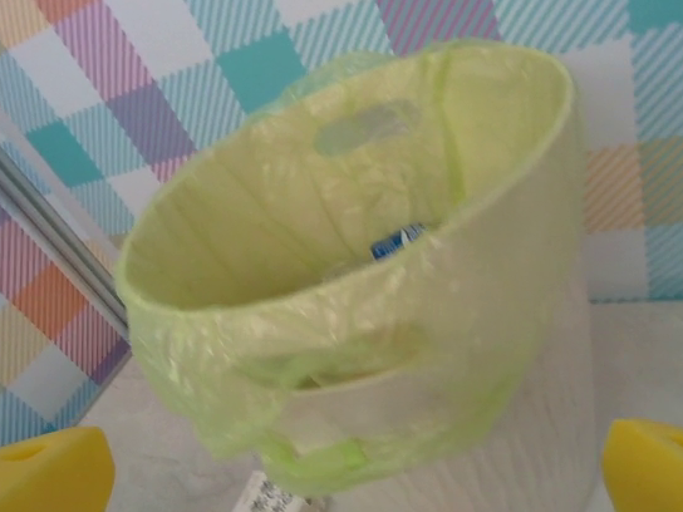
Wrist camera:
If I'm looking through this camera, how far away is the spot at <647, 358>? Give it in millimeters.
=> I'd say 429 mm.
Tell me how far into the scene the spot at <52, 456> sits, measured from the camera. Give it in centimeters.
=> About 7.7 cm from the camera.
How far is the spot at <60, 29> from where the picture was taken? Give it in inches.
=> I'd estimate 20.7 in.
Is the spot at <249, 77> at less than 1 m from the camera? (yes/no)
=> Yes
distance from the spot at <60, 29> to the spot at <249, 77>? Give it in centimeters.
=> Around 22.1 cm, point to point.
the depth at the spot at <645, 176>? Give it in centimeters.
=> Its depth is about 41.6 cm.
